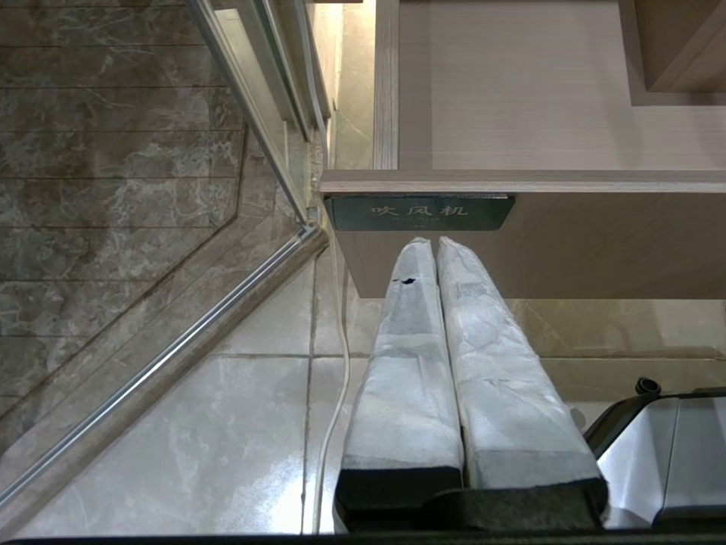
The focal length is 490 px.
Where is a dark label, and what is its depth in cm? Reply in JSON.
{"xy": [419, 213], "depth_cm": 25.0}
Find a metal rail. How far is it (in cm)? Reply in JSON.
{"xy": [135, 380], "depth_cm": 60.2}
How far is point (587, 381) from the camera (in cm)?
63.1
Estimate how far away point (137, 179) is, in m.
0.68
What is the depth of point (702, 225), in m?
0.27
